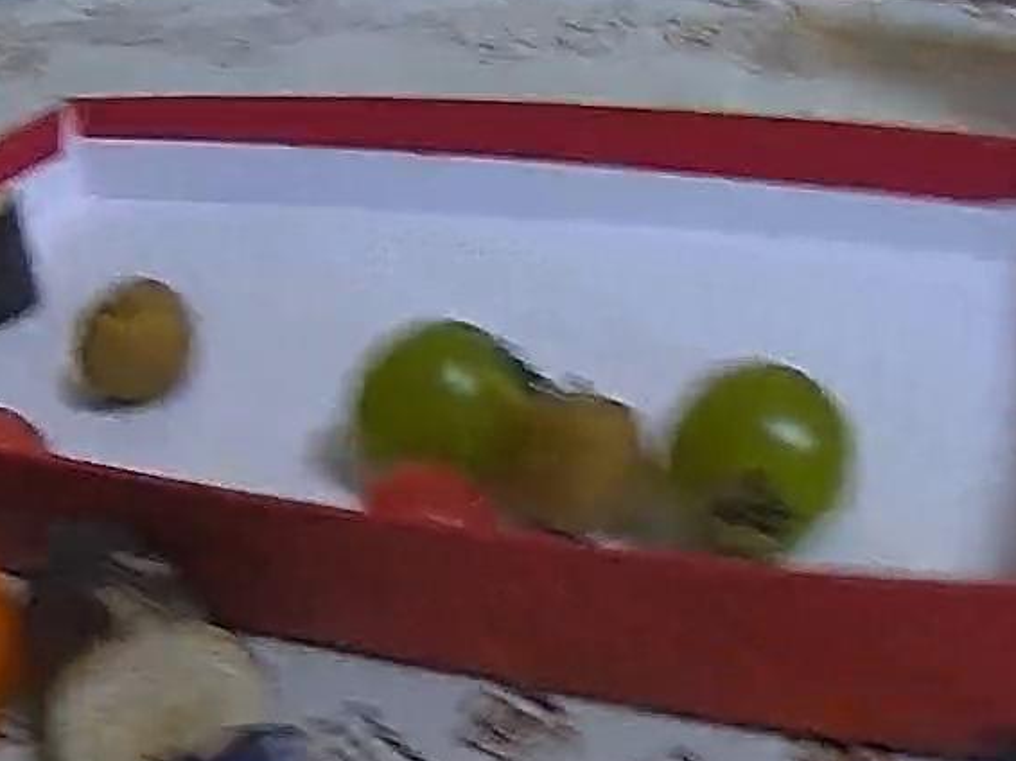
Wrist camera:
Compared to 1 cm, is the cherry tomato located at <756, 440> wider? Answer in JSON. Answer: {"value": true}
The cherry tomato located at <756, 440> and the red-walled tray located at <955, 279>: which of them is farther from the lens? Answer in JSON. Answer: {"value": "red-walled tray"}
